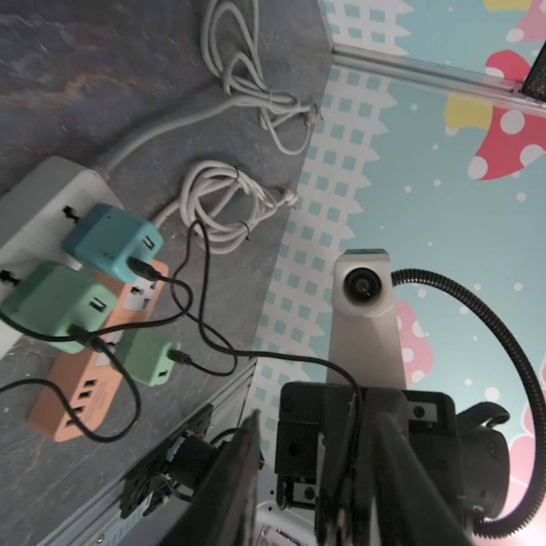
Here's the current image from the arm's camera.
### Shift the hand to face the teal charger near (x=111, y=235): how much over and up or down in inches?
left 5.4 / up 0.5

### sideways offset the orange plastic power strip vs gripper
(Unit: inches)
left 7.8

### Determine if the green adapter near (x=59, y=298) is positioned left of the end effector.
yes

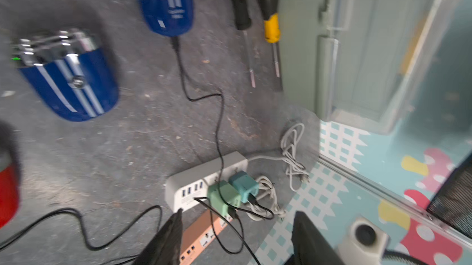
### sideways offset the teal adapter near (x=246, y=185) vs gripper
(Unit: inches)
right 0.7

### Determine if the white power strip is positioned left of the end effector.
yes

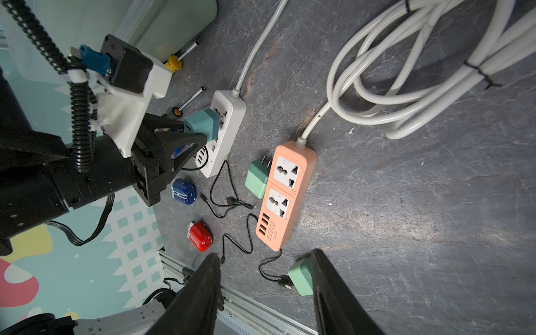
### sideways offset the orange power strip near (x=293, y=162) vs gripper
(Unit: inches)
right 1.4

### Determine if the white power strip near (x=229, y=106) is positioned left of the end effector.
yes

